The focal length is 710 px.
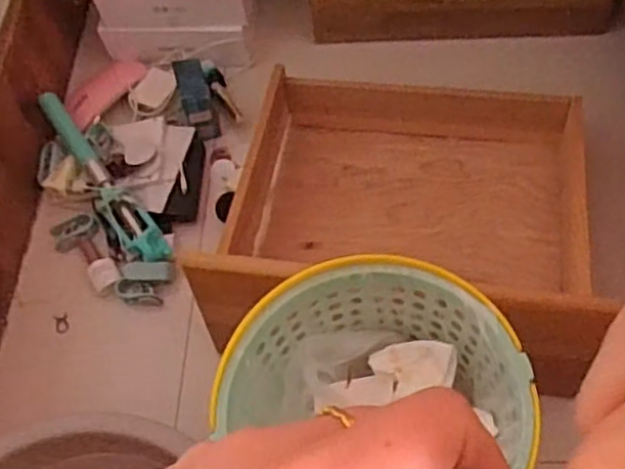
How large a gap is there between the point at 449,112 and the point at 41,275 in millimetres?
507

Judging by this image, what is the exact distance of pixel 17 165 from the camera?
2.775ft

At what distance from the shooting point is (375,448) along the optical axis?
14.8 centimetres

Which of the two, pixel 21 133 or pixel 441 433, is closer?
pixel 441 433

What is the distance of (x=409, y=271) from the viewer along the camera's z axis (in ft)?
1.72

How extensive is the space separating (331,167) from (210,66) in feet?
0.67

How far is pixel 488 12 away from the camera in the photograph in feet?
2.87

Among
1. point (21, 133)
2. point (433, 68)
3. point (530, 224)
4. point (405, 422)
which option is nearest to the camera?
point (405, 422)

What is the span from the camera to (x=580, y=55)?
3.087ft

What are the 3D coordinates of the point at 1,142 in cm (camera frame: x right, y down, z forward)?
(-33.7, -9.9, 81.7)

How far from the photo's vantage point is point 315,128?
0.89 metres

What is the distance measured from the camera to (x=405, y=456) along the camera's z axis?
0.494 ft

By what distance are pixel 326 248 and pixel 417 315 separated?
237mm

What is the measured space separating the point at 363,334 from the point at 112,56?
56.0 centimetres

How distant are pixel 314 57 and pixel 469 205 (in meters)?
0.33

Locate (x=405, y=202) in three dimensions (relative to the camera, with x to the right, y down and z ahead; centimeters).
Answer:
(10.9, -3.8, 82.2)

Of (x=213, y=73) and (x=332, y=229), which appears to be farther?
(x=213, y=73)

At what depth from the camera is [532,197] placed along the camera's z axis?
778mm

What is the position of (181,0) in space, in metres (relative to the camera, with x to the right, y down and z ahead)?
(-0.157, -0.284, 0.893)

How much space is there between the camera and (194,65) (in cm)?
86.9

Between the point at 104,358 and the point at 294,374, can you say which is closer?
the point at 294,374

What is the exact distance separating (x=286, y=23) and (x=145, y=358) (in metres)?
0.48

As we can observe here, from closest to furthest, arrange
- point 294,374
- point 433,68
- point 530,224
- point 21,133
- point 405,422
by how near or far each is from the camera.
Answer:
point 405,422
point 294,374
point 530,224
point 21,133
point 433,68
